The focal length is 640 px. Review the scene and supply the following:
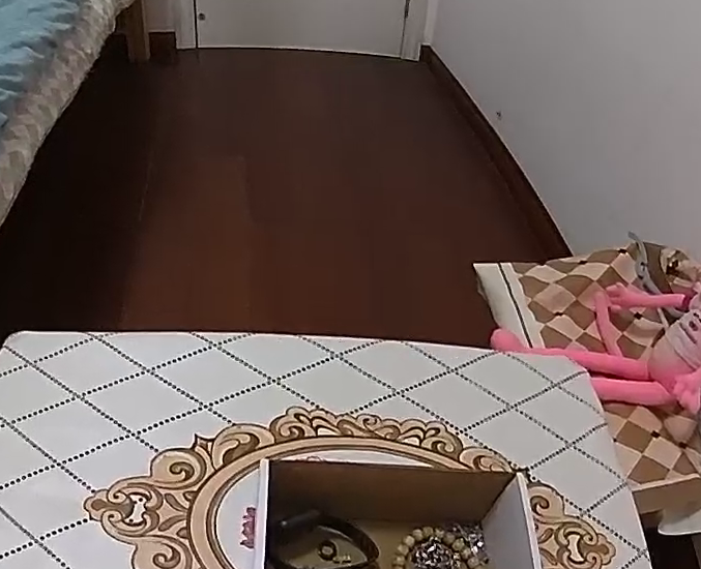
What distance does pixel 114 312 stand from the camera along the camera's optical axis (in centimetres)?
117.7

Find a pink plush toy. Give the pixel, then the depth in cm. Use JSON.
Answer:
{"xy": [665, 343], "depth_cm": 90.9}

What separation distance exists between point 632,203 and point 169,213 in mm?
1015

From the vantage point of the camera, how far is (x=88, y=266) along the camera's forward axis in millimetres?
1271

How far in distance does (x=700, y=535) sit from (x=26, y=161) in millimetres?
1195

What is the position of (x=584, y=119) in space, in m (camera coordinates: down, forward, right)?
(-0.400, 1.363, 0.544)

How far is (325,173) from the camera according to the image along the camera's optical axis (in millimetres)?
1685

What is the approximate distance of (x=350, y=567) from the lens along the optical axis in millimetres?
386

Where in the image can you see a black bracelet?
[323,556]

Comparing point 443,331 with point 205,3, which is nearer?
point 443,331

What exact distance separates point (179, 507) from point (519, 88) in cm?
160.1

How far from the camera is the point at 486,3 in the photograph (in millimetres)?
1856

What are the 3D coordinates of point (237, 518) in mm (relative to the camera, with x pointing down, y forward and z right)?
(165, 421, -78)

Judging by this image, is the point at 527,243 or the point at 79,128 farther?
the point at 79,128

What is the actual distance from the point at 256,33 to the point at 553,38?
1.25 m

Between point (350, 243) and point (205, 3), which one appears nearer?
point (350, 243)

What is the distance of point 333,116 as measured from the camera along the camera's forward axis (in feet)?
6.47

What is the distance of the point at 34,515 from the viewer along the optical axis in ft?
1.28

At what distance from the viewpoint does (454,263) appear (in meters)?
1.47
